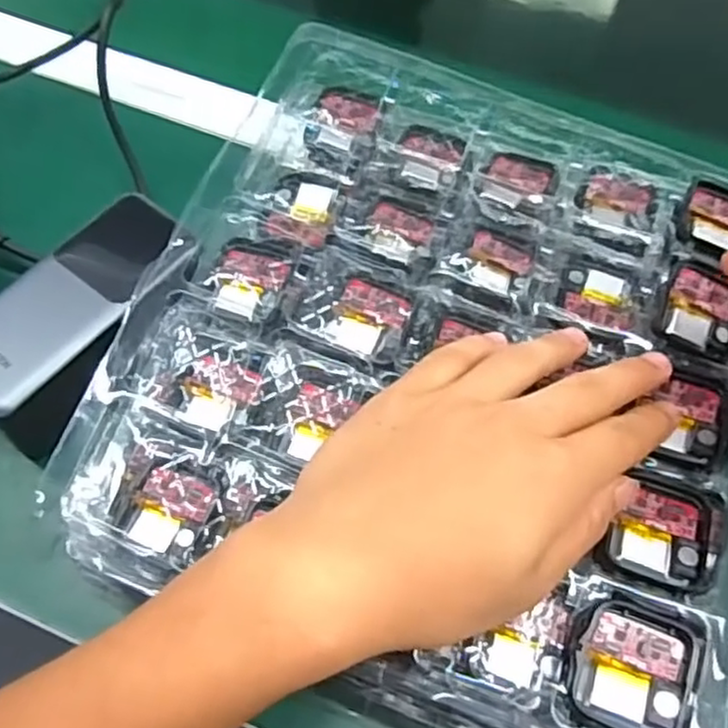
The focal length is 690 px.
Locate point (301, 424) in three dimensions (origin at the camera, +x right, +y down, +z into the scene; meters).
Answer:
(-0.027, 0.027, 0.284)

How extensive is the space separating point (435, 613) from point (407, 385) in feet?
0.294

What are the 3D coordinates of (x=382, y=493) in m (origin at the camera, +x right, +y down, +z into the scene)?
(0.006, 0.044, 0.224)

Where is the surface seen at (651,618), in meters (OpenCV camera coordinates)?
(0.103, 0.093, 0.248)

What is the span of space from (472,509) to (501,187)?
0.673 feet

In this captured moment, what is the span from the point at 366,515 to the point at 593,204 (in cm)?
22.6

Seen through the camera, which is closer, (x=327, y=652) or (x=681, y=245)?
(x=327, y=652)

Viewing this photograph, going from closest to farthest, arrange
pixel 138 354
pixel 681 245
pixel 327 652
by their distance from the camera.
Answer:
pixel 327 652 → pixel 138 354 → pixel 681 245

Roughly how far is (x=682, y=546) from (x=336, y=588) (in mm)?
142

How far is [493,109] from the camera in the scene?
14.54 inches

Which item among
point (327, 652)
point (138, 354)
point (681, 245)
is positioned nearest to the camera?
point (327, 652)

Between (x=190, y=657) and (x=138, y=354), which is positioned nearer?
(x=190, y=657)

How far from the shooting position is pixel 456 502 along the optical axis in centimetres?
22.1

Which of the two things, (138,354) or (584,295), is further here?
(584,295)

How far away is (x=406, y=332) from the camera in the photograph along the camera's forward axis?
0.310 meters

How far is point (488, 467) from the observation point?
0.229 m

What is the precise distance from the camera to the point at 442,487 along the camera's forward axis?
225 millimetres

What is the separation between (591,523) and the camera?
246 millimetres

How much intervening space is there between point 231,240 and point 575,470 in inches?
7.30

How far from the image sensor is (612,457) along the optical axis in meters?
0.250

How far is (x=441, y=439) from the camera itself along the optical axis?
239mm

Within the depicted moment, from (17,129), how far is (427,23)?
942 mm

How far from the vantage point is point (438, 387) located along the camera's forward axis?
266mm
